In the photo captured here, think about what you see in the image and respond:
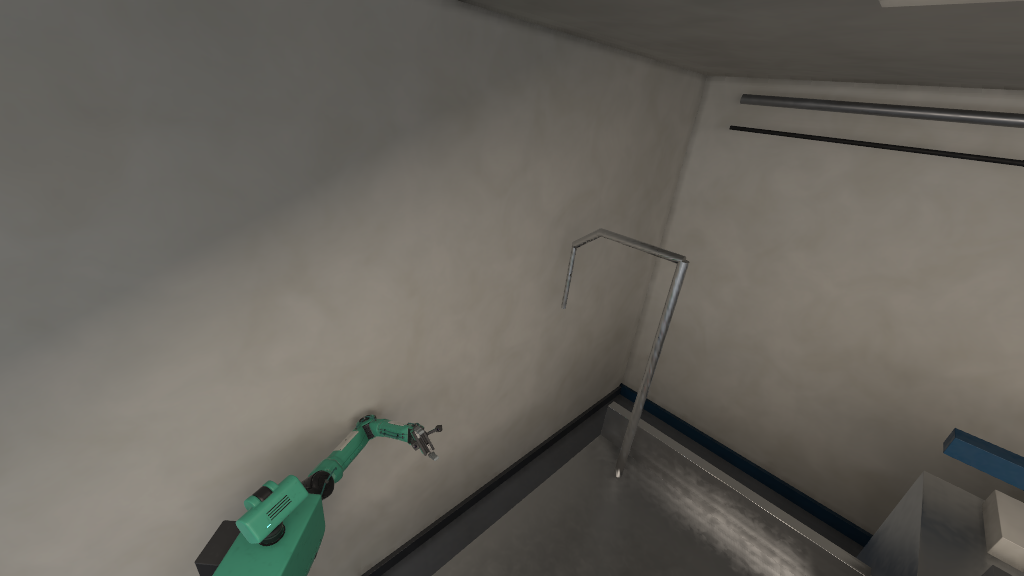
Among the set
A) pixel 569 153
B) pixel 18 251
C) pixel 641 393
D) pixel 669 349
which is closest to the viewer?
pixel 18 251

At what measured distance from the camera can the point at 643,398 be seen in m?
2.119

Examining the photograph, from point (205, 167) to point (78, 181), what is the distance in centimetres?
27.6

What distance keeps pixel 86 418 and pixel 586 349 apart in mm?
3039

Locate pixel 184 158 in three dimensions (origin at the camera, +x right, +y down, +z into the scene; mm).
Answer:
(-956, -378, 1166)

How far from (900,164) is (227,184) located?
3.617 metres

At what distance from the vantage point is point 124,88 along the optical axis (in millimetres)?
1032

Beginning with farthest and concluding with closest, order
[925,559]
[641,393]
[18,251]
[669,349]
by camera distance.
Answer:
[669,349] → [641,393] → [925,559] → [18,251]

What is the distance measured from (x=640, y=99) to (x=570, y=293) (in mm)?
1402

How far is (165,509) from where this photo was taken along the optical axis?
1.508m

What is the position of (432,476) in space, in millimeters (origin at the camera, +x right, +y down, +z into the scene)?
(-524, 1243, 2634)

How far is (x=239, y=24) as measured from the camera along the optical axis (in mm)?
1139

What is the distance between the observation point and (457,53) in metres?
1.635

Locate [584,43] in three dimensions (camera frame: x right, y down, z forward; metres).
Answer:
(0.384, -1.293, 2.112)

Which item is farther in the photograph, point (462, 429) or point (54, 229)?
point (462, 429)

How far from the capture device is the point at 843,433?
10.130 ft

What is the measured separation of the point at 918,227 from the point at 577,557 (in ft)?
9.475

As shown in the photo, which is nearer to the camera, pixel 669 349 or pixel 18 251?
pixel 18 251

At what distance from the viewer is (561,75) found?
6.837 feet

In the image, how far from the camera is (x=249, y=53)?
1178 mm

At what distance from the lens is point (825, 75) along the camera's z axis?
2.425m

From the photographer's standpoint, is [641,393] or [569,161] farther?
[569,161]

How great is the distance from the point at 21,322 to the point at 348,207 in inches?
36.42
